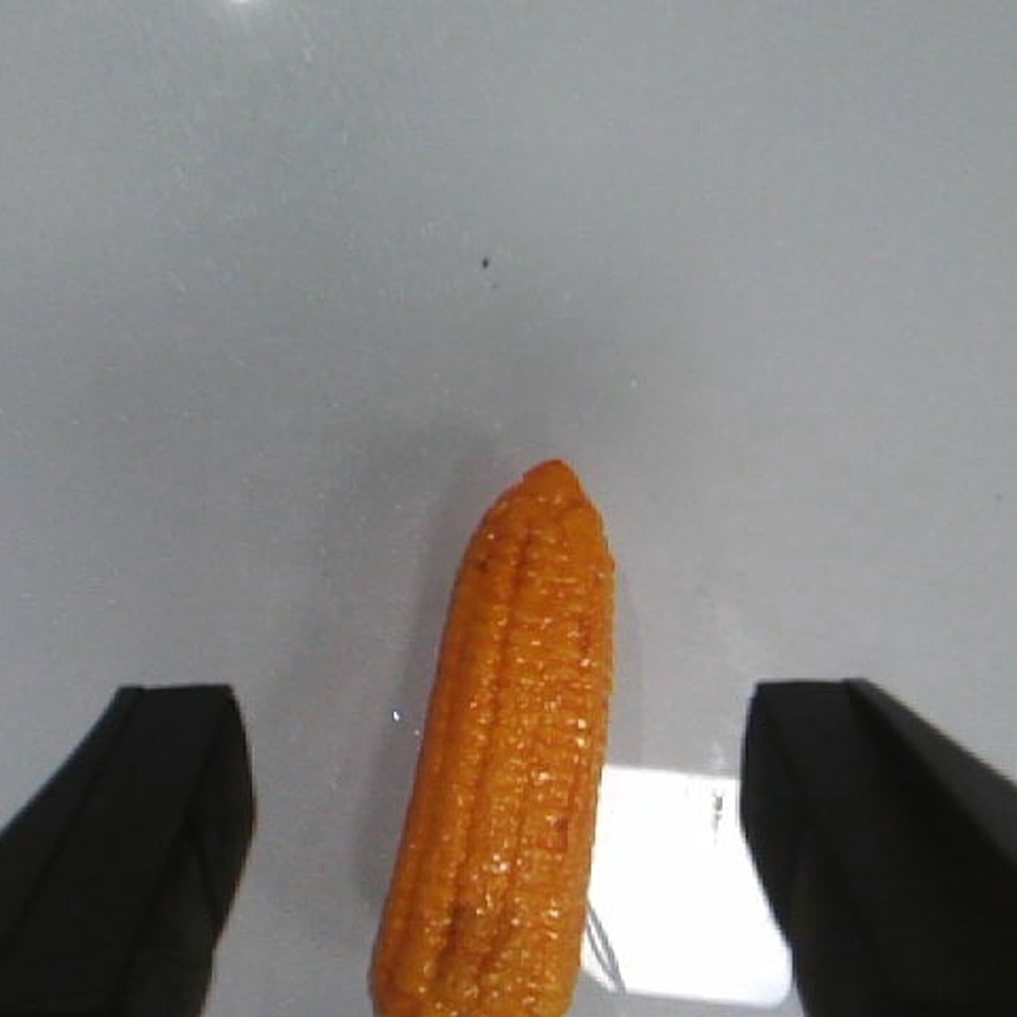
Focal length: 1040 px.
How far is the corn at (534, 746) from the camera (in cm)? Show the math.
True size ≈ 3.9 cm
Edges: (427, 732), (602, 756)
Size in the image = √((602 - 427)² + (756 - 732)²) = 177 px
Distance = focal length × true size / size in the image = 1040 × 3.9 / 177 = 22.9 cm
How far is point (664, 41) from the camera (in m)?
0.277
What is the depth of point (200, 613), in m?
0.273
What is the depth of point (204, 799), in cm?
9.5
